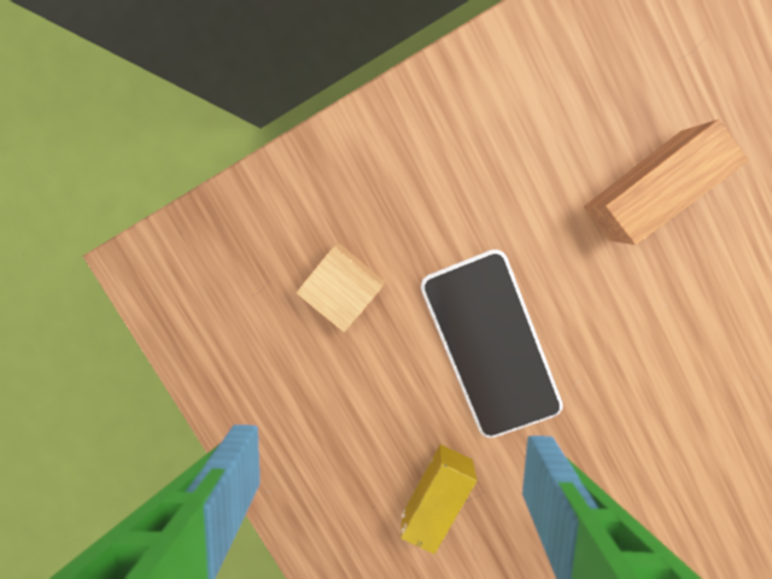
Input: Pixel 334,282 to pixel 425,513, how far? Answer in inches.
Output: 7.6
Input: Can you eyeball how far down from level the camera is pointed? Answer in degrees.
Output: 79
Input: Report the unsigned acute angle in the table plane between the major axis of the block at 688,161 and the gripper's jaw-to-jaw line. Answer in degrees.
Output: 41
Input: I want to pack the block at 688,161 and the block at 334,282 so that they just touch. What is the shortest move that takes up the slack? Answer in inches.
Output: 6.2
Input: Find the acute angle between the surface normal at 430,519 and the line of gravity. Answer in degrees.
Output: 0
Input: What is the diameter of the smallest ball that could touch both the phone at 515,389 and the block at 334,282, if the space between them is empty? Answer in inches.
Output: 1.1
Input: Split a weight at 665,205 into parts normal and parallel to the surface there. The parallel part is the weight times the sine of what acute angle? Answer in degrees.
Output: 0
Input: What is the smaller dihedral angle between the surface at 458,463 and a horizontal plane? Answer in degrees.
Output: 90
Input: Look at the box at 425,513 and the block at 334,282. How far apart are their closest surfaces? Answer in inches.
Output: 4.9
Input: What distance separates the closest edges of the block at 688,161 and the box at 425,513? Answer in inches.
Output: 8.0
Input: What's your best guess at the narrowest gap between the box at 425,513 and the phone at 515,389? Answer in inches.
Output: 1.0
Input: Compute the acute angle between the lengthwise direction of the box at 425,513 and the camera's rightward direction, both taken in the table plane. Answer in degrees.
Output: 65
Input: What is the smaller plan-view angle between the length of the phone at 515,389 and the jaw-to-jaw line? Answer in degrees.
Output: 66
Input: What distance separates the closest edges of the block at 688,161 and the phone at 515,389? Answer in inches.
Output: 2.6
